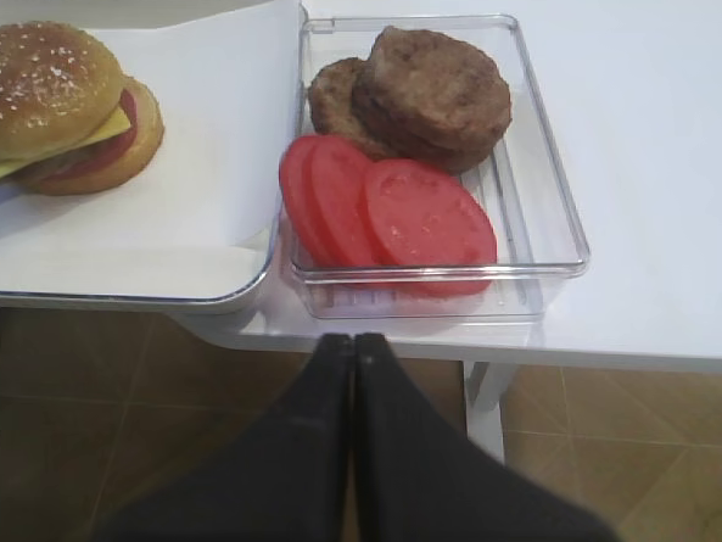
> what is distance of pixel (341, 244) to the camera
10.4 inches
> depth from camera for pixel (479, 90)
11.9 inches
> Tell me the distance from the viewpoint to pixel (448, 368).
42.6 inches
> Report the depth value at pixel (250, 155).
13.5 inches
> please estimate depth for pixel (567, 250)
11.2 inches
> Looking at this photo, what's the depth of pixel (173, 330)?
46.3 inches
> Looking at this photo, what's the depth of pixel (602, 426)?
41.1 inches
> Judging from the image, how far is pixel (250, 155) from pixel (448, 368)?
31.9 inches
